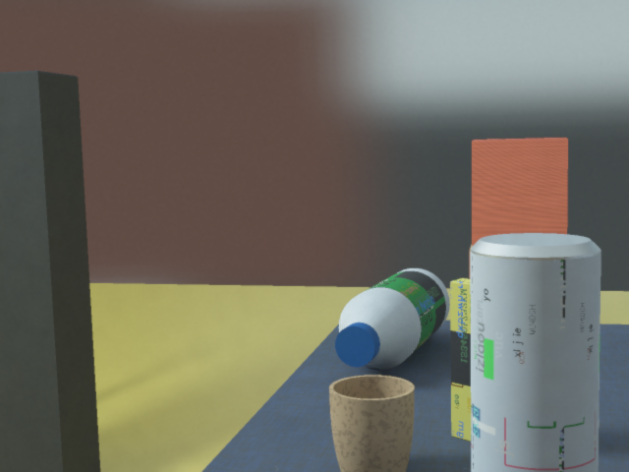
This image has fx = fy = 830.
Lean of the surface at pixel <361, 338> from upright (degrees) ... 0
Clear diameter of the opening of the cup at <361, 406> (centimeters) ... 4.1
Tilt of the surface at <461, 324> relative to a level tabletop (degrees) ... 90
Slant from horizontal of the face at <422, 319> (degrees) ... 79
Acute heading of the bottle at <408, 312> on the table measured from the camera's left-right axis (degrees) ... 68
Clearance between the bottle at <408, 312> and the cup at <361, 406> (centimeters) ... 12.1
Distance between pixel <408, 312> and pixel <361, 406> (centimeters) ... 21.3
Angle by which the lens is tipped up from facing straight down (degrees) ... 83
